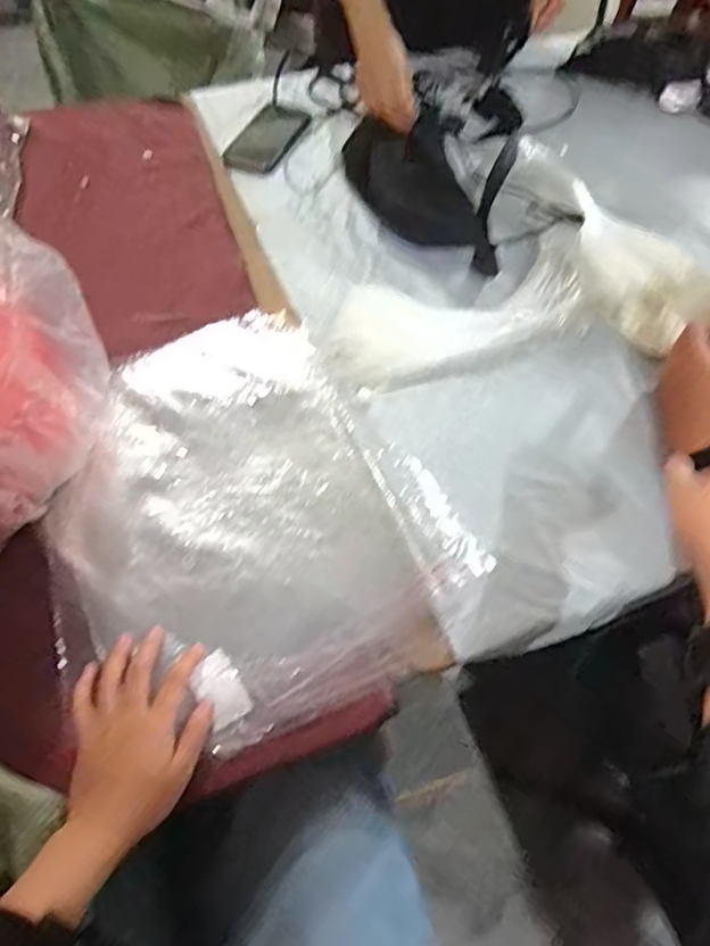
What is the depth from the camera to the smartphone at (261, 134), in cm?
97.6
